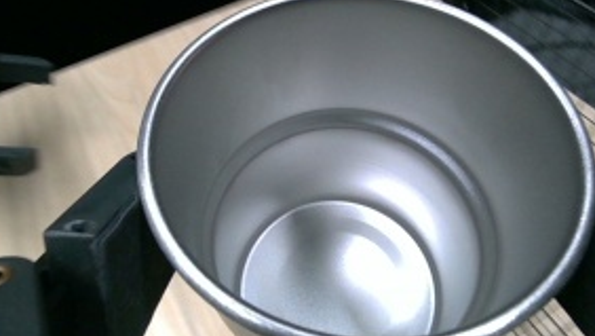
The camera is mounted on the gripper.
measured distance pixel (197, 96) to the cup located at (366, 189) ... 6.3 cm
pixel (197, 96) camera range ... 8.4 cm
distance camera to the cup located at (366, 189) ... 13.1 cm
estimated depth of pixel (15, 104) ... 45.8 cm
